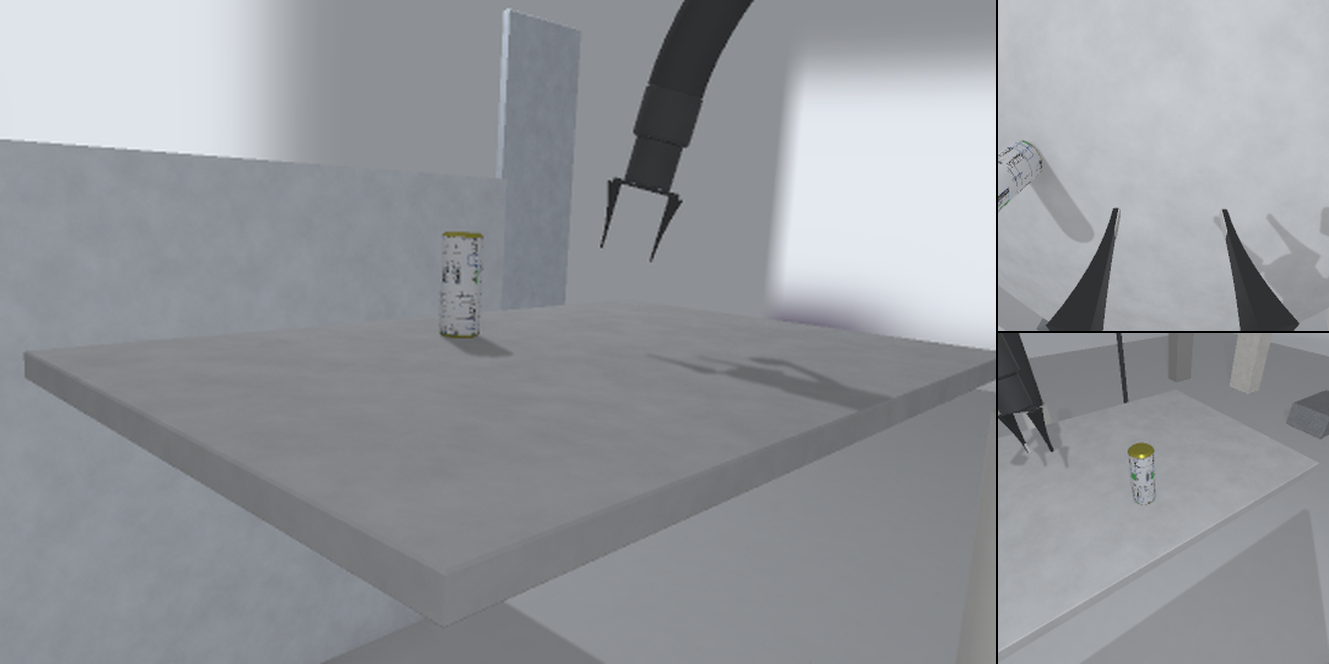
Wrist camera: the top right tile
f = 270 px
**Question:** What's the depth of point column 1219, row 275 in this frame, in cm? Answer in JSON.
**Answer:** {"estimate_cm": 35.1}

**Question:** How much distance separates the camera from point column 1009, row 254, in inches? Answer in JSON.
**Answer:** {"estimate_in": 18.2}

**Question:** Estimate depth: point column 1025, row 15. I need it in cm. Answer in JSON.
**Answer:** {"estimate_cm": 23.4}

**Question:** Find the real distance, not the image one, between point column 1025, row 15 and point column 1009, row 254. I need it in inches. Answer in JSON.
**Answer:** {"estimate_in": 17.1}

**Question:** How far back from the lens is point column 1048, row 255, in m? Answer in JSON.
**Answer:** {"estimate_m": 0.422}

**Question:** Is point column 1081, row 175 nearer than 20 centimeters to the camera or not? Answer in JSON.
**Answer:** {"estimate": false}

